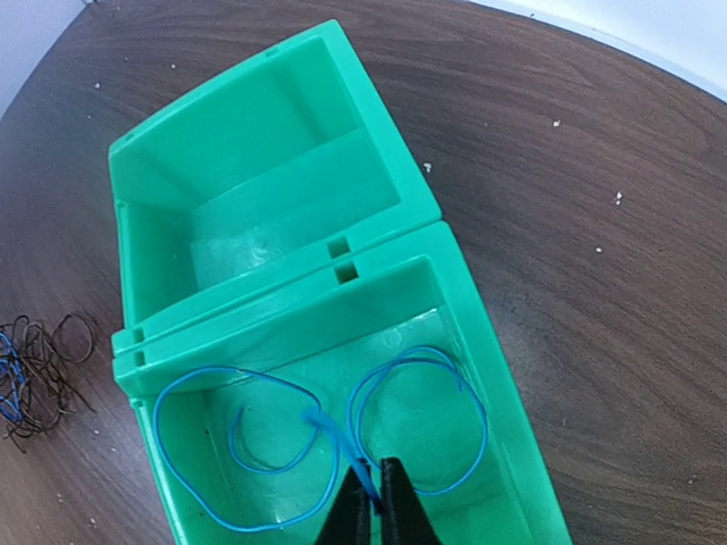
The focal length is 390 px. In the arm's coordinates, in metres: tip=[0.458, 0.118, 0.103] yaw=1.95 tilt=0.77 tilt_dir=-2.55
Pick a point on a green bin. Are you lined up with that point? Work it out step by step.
Green bin: pixel (262, 136)
Spot straight below the gripper: (411, 441)
Gap right in the image ≈ -0.072 m
Gap up in the image ≈ 0.162 m
Image right, in the arm's axes = (cos(yaw), sin(yaw)) = (cos(1.95), sin(1.95)) = (-0.370, 0.929)
Image up, in the arm's axes = (-sin(yaw), cos(yaw)) = (-0.929, -0.370)
Move = gap right × image right + gap up × image up = -0.072 × (-0.370, 0.929) + 0.162 × (-0.929, -0.370) = (-0.124, -0.127) m
Target = tip + move = (0.458, 0.118) + (-0.124, -0.127) = (0.334, -0.009) m
Distance to move = √((-0.124)² + (-0.127)²) = 0.177 m
Lined up (within 0.02 m)? 0.177 ≥ 0.02, so no
